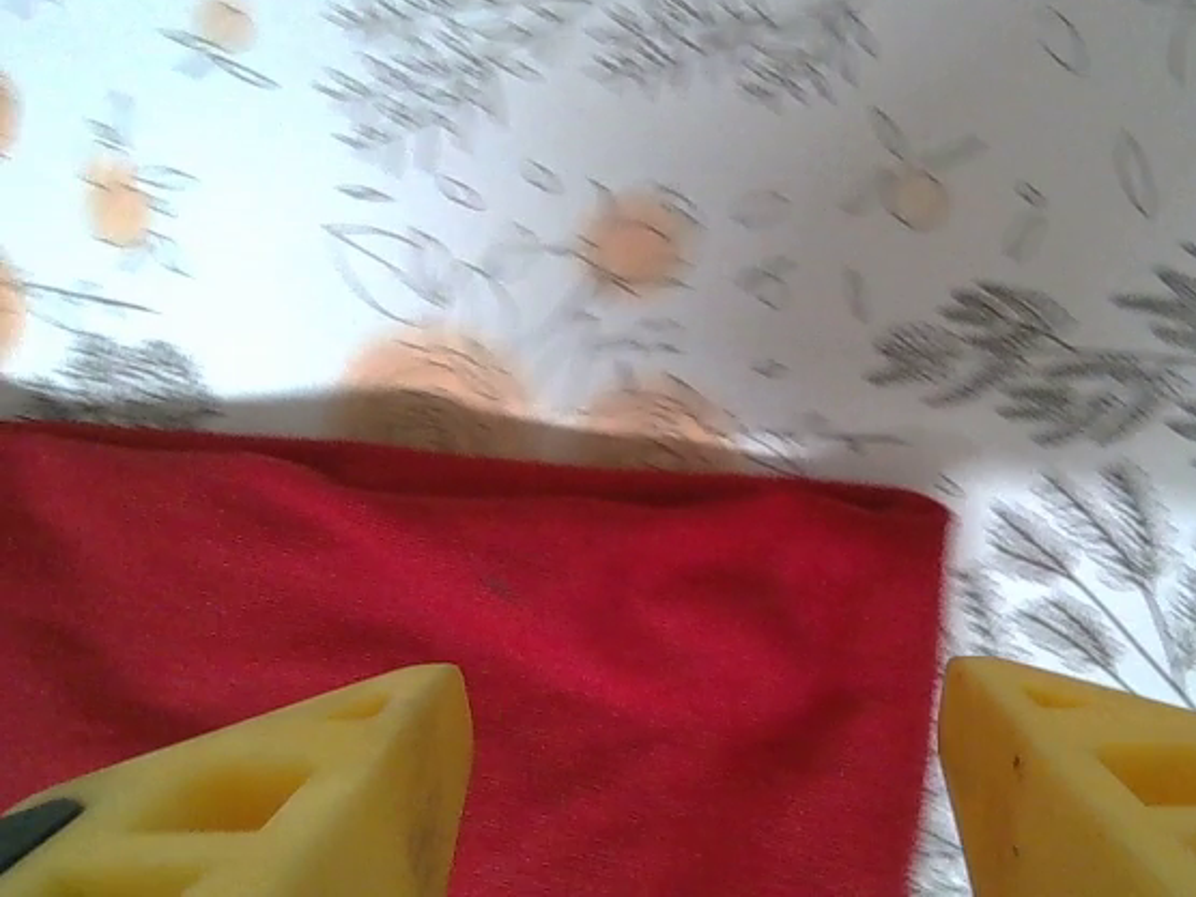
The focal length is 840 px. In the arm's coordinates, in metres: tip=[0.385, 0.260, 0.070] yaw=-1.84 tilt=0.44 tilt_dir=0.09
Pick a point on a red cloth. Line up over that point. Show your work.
Red cloth: pixel (695, 659)
Spot straight below the gripper: (745, 591)
Offset right in the picture ≈ -0.008 m
Offset up in the picture ≈ -0.011 m
Picture right, in the arm's axes = (cos(yaw), sin(yaw)) = (cos(-1.84), sin(-1.84)) = (-0.266, -0.964)
Picture up, in the arm's axes = (-sin(yaw), cos(yaw)) = (0.964, -0.266)
Move = offset right · picture right + offset up · picture up = -0.008 · (-0.266, -0.964) + (-0.011) · (0.964, -0.266) = (-0.008, 0.011) m
Target = tip + move = (0.385, 0.260) + (-0.008, 0.011) = (0.377, 0.271) m
Distance to move = √((-0.008)² + 0.011²) = 0.014 m
Lined up already (within 0.02 m)? 0.014 < 0.02, so yes
